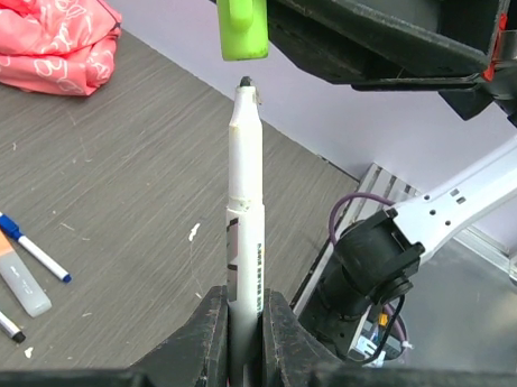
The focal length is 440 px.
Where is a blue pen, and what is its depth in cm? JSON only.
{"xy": [7, 224], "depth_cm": 46.6}
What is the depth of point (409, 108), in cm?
68.5
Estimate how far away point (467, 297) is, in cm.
66.1
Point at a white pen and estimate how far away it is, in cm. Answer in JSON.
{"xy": [246, 210], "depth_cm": 11.0}
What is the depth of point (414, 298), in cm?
62.4
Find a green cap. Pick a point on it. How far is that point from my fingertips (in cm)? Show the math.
Where the fingertips would meet: pixel (241, 298), depth: about 14.9 cm
Green cap: pixel (241, 2), depth: about 9.2 cm
Ahead = object depth - fingertip depth = 9.2 - 14.9 = -5.7 cm
Right of the fingertips: about 0.1 cm
Down from the fingertips: about -6.9 cm
Straight-line distance = sqrt(ahead^2 + right^2 + down^2) = sqrt((-5.7)^2 + 0.1^2 + (-6.9)^2) = 9.0 cm
